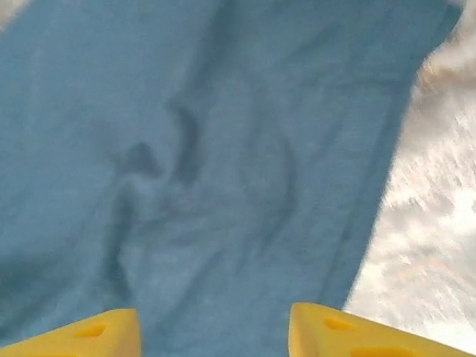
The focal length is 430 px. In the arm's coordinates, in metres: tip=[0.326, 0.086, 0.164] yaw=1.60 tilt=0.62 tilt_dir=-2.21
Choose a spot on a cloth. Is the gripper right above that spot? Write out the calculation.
Cloth: pixel (167, 146)
Where the gripper would land: (351, 212)
Gap right in the picture: about -0.104 m
Gap up in the picture: about 0.036 m
Picture right, in the arm's axes = (cos(yaw), sin(yaw)) = (cos(1.60), sin(1.60)) = (-0.029, 1.000)
Picture up, in the arm's axes = (-sin(yaw), cos(yaw)) = (-1.000, -0.029)
Move = gap right * picture right + gap up * picture up = -0.104 * (-0.029, 1.000) + 0.036 * (-1.000, -0.029) = (-0.033, -0.105) m
Goal = tip + move = (0.326, 0.086) + (-0.033, -0.105) = (0.293, -0.019) m
Length of the move = sqrt((-0.033)^2 + (-0.105)^2) = 0.110 m
Lined up (within 0.02 m)? 0.110 >= 0.02, so no
